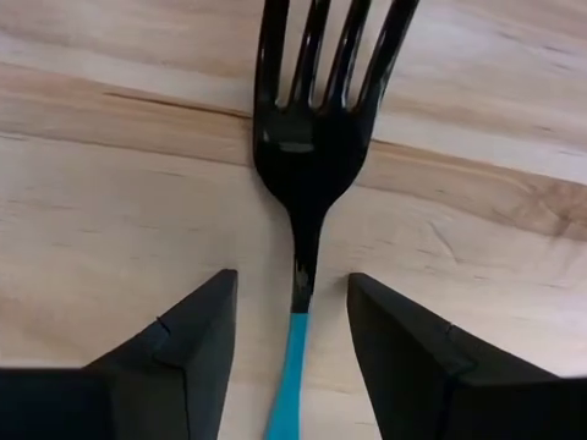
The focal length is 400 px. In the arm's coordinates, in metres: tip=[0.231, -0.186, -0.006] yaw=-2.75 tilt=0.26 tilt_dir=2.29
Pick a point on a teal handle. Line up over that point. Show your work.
Teal handle: pixel (289, 381)
Going straight down, the gripper lands at: (296, 292)
Error right in the picture ~ 0.000 m
Error up in the picture ~ -0.041 m
Picture right, in the arm's axes = (cos(yaw), sin(yaw)) = (cos(-2.75), sin(-2.75)) = (-0.924, -0.382)
Picture up, in the arm's axes = (-sin(yaw), cos(yaw)) = (0.382, -0.924)
Move = error right * picture right + error up * picture up = 0.000 * (-0.924, -0.382) + (-0.041) * (0.382, -0.924) = (-0.016, 0.038) m
Target = tip + move = (0.231, -0.186) + (-0.016, 0.038) = (0.215, -0.148) m
Distance to move = sqrt((-0.016)**2 + 0.038**2) = 0.041 m
Lined up before the move (within 0.02 m)? 0.041 >= 0.02, so no
